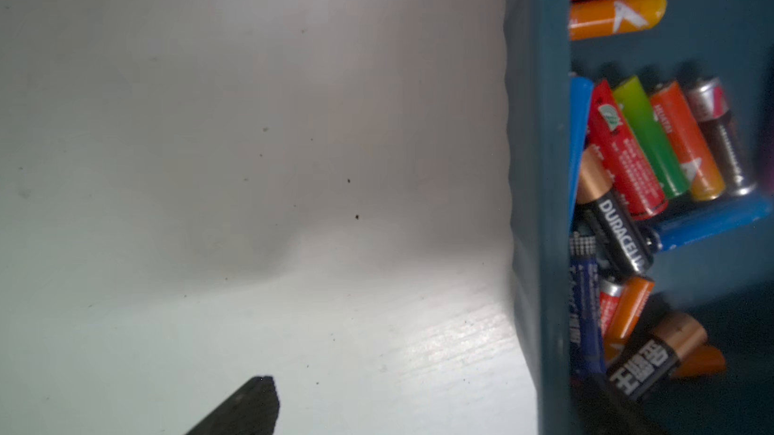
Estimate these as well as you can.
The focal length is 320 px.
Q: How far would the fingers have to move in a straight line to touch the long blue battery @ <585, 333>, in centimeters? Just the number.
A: 5.8
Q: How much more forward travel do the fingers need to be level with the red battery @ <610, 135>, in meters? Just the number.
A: 0.043
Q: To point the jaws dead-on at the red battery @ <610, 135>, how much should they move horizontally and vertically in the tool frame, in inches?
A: 2.4 right, 2.4 up
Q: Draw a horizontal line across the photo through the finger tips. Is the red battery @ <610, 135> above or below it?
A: above
